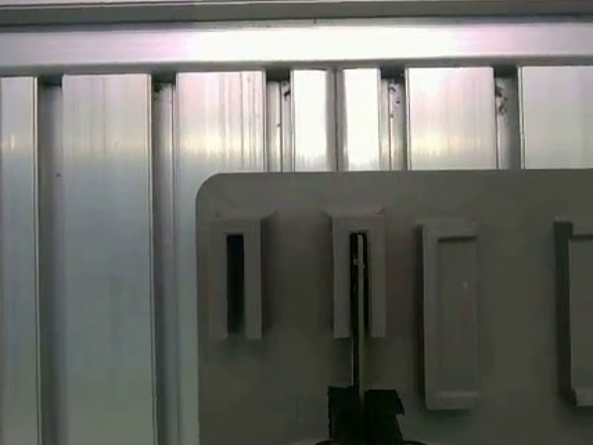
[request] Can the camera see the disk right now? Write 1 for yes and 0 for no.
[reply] 0
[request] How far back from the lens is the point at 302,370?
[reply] Approximately 18.3 cm.
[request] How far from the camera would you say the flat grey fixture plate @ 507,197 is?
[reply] It's about 17.9 cm away.
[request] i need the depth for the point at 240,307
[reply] Maybe 16.6 cm.
